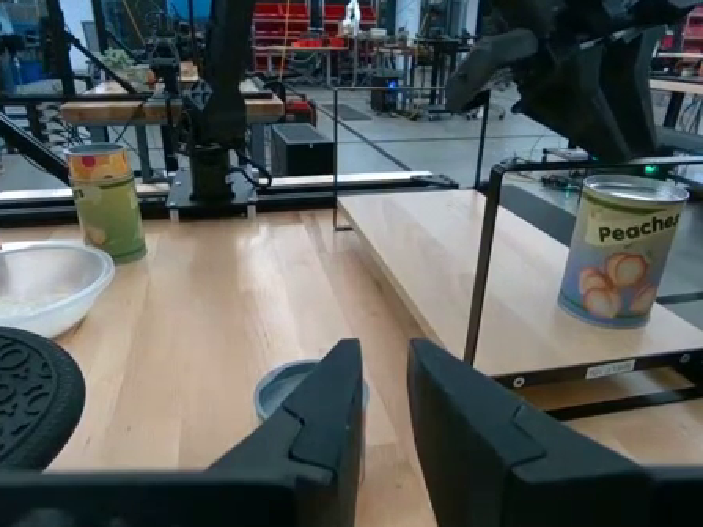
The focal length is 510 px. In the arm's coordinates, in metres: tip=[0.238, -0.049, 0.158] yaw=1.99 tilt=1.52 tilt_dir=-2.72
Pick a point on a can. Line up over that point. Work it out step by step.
Can: at (629, 206)
Where the gripper would land: below the picture
Error right in the picture ≈ 0.182 m
Error up in the picture ≈ 0.235 m
Picture right, in the arm's axes = (cos(yaw), sin(yaw)) = (cos(1.99), sin(1.99)) = (-0.407, 0.913)
Picture up, in the arm's axes = (-sin(yaw), cos(yaw)) = (-0.913, -0.407)
Move = error right · picture right + error up · picture up = 0.182 · (-0.407, 0.913) + 0.235 · (-0.913, -0.407) = (-0.289, 0.071) m
Goal = tip + move = (0.238, -0.049) + (-0.289, 0.071) = (-0.051, 0.022) m
Distance to move = √((-0.289)² + 0.071²) = 0.298 m
Lined up already (within 0.02 m)? 0.298 ≥ 0.02, so no
